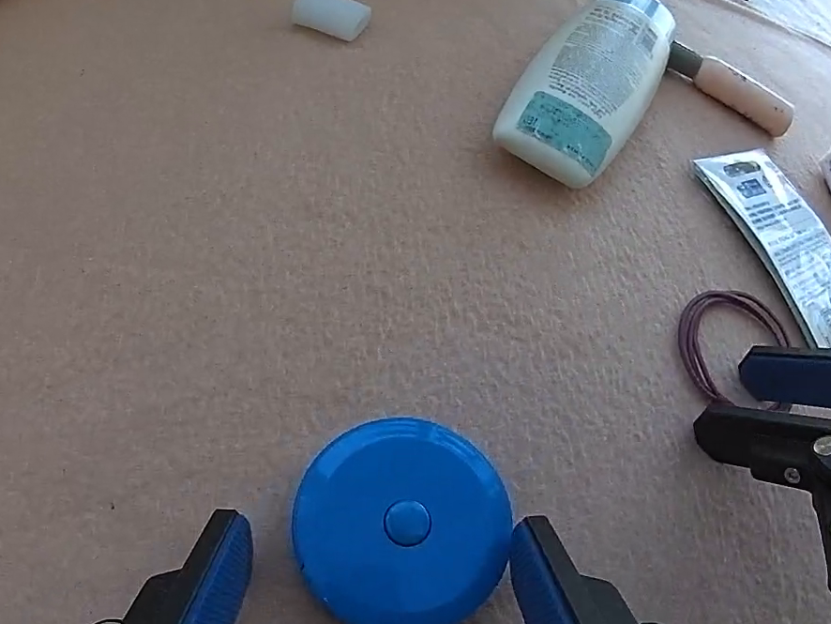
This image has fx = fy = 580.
If a loop walks image rows from top to bottom, which of the round blue disc or the white lotion bottle at column 583, row 92 does it hit first?
the white lotion bottle
Suppose someone stood far beyond both objects, looking straight back toward the camera. Which would be nearer to them, the white lotion bottle at column 583, row 92 or the round blue disc?
the white lotion bottle
If the robot visits the white lotion bottle at column 583, row 92 first and then the round blue disc, which way does it travel between them, right or left?
left
If the round blue disc is dragged toward the white lotion bottle at column 583, row 92, which side of the round blue disc trails, right or left?
left
